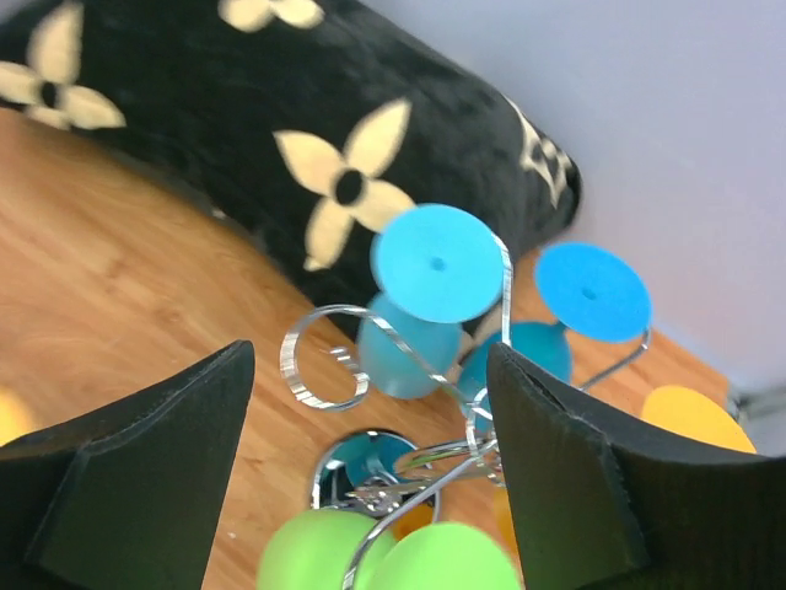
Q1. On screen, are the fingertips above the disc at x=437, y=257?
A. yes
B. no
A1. B

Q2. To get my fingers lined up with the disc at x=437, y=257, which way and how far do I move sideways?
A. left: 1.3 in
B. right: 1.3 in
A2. B

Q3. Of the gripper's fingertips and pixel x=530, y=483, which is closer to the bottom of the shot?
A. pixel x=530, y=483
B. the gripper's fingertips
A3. A

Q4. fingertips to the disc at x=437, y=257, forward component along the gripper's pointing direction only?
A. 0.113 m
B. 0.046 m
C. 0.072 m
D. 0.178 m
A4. A

